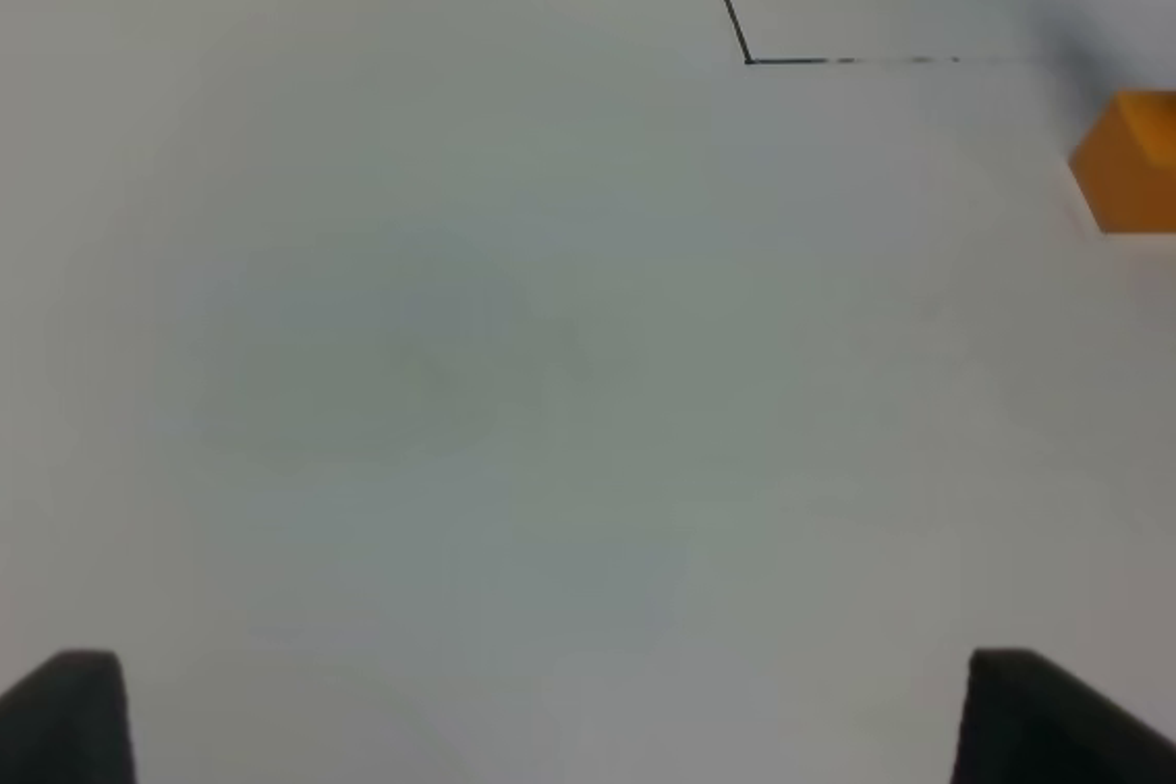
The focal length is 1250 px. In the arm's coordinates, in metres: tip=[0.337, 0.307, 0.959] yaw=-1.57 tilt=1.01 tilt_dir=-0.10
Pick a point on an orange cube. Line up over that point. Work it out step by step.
Orange cube: pixel (1123, 164)
Spot straight below the gripper: below the image
Offset right in the image ≈ 0.258 m
Offset up in the image ≈ 0.295 m
Image right, in the arm's axes = (cos(yaw), sin(yaw)) = (cos(-1.57), sin(-1.57)) = (0.001, -1.000)
Image up, in the arm's axes = (-sin(yaw), cos(yaw)) = (1.000, 0.001)
Move = offset right * image right + offset up * image up = 0.258 * (0.001, -1.000) + 0.295 * (1.000, 0.001) = (0.295, -0.258) m
New position = tip + move = (0.337, 0.307) + (0.295, -0.258) = (0.632, 0.049) m
Distance to move = sqrt(0.295^2 + (-0.258)^2) = 0.392 m
Lined up before moving (within 0.02 m)? 0.392 >= 0.02, so no
